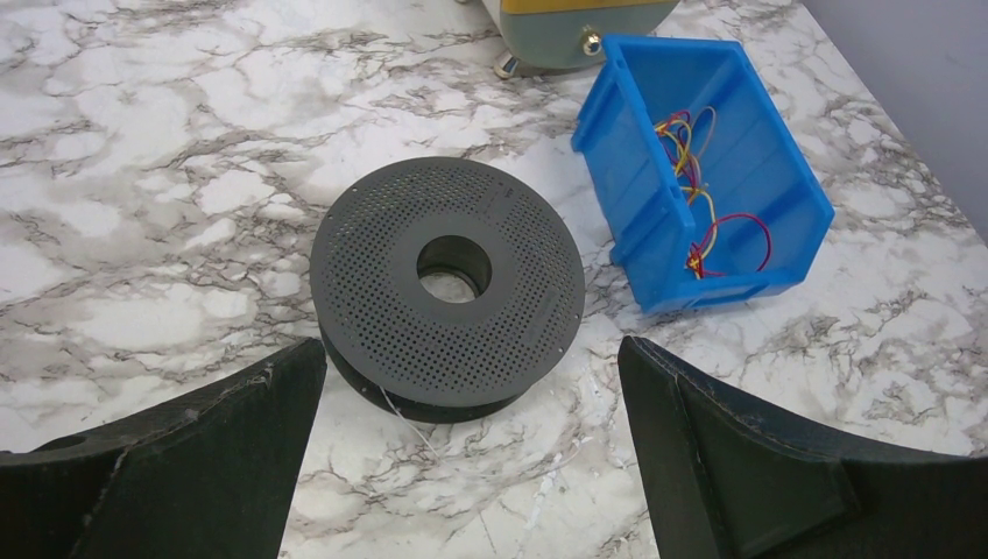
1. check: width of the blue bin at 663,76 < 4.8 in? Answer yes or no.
No
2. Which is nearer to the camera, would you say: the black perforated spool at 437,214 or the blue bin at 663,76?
black perforated spool
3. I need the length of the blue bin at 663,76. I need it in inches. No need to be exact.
10
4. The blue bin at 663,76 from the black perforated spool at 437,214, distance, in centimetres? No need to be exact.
28
